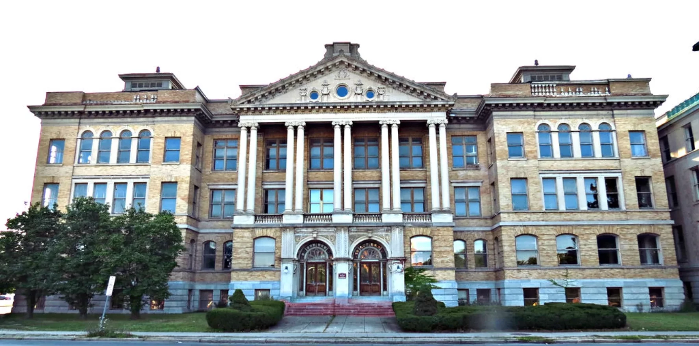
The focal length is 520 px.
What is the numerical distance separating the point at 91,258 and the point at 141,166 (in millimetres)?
10791

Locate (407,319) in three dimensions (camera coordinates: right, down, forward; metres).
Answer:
(2.48, 6.21, 22.20)

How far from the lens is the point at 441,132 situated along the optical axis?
121ft

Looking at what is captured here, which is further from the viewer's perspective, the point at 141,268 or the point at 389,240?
the point at 389,240

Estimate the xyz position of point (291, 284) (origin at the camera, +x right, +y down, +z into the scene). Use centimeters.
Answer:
(-376, 725, 3406)

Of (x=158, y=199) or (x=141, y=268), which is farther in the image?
(x=158, y=199)

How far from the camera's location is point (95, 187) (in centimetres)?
3791

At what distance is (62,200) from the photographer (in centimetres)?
3728

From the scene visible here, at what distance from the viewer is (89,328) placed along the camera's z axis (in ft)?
77.7

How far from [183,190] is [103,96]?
985 centimetres

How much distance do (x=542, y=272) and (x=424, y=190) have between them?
386 inches

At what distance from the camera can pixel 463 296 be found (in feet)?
120

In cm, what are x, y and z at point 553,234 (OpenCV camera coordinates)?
(1375, 418, 3528)

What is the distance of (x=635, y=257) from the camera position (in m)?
34.7

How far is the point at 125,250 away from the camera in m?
28.1

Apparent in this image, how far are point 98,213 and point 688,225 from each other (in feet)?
125

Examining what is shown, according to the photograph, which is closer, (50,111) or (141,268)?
(141,268)

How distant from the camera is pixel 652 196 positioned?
3575 cm

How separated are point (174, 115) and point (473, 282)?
24574mm

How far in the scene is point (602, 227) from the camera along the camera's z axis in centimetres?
3528

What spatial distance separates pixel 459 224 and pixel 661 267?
13.3 m
